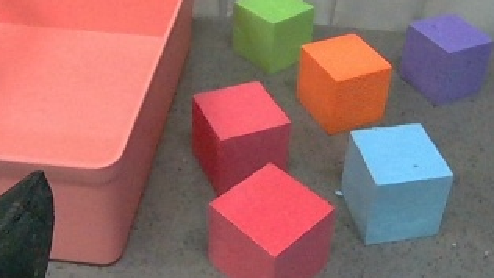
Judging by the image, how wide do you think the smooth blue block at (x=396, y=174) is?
The smooth blue block at (x=396, y=174): about 8.5cm.

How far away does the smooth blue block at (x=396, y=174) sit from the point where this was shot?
Its depth is about 43.3cm.

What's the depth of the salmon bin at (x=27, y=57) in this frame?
Somewhere near 63.8cm.

